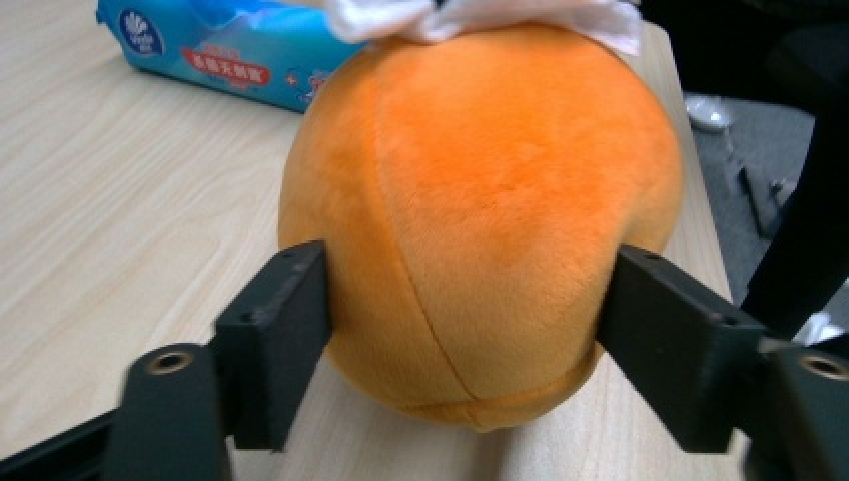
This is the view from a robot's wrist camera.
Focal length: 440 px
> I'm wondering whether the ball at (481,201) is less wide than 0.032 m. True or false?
False.
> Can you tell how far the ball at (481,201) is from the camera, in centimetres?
7.8 cm.
